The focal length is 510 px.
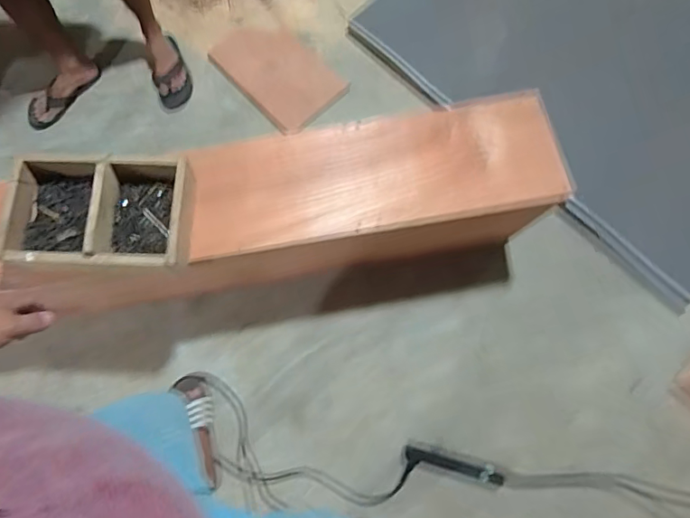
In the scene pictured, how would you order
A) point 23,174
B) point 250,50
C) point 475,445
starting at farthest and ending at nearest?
1. point 250,50
2. point 475,445
3. point 23,174

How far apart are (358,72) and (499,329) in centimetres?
88.0

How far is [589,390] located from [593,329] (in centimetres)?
16.2

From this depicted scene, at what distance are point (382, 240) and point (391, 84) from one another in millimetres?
690

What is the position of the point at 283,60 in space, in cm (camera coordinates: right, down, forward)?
(-20.6, -65.7, 159.1)

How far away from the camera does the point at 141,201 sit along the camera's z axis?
98.0 centimetres

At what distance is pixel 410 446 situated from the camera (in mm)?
1349

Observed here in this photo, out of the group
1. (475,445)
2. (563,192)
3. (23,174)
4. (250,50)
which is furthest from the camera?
(250,50)

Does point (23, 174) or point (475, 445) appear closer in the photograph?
point (23, 174)

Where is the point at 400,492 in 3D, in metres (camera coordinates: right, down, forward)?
(0.127, 0.569, 1.362)

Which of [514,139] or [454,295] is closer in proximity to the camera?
[514,139]

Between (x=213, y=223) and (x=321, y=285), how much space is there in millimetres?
520

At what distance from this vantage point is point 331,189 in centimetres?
106.9

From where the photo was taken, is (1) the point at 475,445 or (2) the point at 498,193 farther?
(1) the point at 475,445

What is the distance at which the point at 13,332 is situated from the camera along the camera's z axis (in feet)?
1.878

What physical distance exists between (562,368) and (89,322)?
1229 mm

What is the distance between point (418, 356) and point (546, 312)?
0.383 meters

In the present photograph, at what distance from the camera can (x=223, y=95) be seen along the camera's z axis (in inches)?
60.15

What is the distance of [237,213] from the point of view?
3.363 feet

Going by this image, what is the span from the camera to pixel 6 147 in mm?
1460

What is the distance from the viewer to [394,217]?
1089 mm

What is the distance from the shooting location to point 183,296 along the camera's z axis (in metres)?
1.319

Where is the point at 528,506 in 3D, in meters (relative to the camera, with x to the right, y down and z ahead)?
(0.432, 0.588, 1.371)
